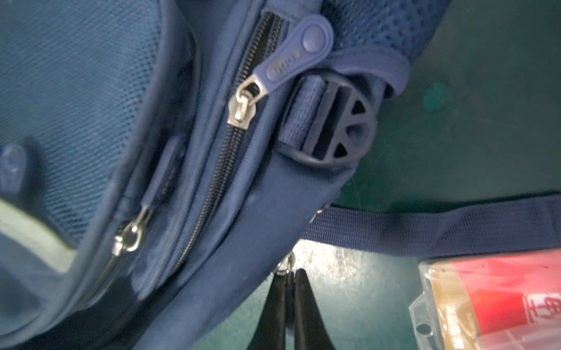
1. please estimate depth for the point at 515,299
No need to be exact.
approximately 11 cm
2. How much distance separates the camera from the point at 287,99? No need to be exact.
approximately 7 cm
3. Find the distance between the point at 236,91 and the point at 515,299. No need to be exact.
approximately 18 cm
4. Am I right that the point at 376,307 is closer to the camera than the point at 236,91, or not? Write 1 for yes and 0 for no.
0
5. The point at 161,258 — depth? No need to be exact.
approximately 7 cm
6. Out of the point at 379,339 and the point at 160,157, which one is the farther away?
the point at 379,339
7. how far apart the point at 379,339 and the point at 160,157
No need to be exact.
approximately 17 cm
8. How far is it from the point at 287,99 over to the point at 376,307? No need to be exact.
approximately 14 cm
